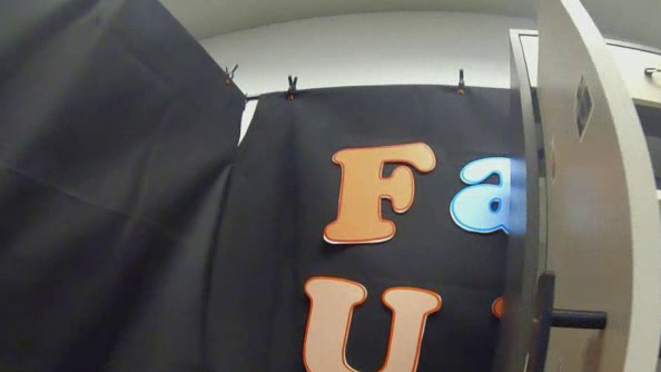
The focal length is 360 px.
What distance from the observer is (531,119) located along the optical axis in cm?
38.7

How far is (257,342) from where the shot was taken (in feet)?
2.655

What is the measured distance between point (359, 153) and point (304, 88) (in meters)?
0.441

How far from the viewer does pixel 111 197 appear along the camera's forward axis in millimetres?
622

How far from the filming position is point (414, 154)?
87.7 centimetres

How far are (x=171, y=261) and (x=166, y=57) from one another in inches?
22.17

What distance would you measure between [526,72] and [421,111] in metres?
0.508

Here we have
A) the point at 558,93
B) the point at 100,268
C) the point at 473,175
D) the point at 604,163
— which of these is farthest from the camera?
the point at 473,175

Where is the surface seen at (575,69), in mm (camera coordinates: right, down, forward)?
(161, -101, 190)

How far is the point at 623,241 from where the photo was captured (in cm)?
11.2

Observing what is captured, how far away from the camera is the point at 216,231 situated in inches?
35.89

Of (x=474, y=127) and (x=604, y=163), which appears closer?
(x=604, y=163)

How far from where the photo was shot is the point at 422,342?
676 mm

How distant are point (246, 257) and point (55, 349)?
545mm

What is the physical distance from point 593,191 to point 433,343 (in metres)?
0.633

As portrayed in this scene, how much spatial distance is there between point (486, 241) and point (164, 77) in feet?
2.834

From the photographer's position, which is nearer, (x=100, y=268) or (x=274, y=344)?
(x=100, y=268)

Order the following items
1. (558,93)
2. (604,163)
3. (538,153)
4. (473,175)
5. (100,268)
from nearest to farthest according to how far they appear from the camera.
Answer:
(604,163) < (558,93) < (538,153) < (100,268) < (473,175)

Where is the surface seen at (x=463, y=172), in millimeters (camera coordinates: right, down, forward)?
(314, -47, 811)

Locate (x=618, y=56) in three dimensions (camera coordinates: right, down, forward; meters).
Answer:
(0.436, -0.269, 0.393)

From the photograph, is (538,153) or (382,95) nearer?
(538,153)

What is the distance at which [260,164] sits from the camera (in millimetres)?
1015

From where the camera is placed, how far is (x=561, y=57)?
0.229 meters
